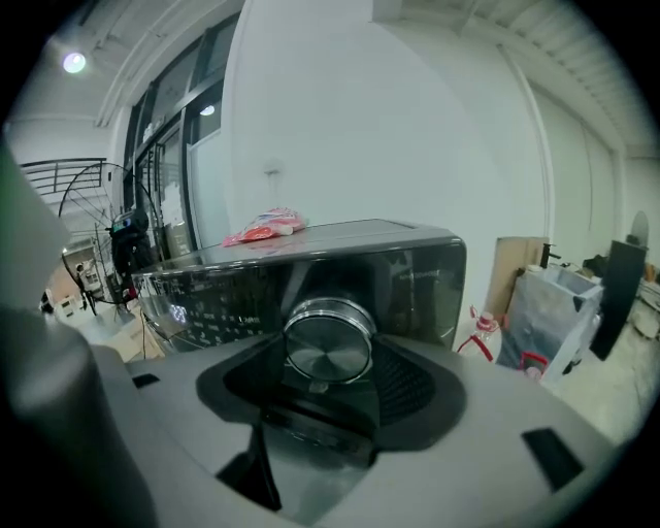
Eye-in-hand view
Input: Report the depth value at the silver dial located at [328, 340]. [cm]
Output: 8.5 cm
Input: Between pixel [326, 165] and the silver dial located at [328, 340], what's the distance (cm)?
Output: 85.7 cm
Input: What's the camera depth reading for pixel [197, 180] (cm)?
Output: 125.1 cm
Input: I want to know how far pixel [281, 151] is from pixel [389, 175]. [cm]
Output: 61.4 cm
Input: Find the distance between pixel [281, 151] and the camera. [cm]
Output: 75.5 cm
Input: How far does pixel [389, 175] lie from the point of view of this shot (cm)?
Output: 70.1 cm
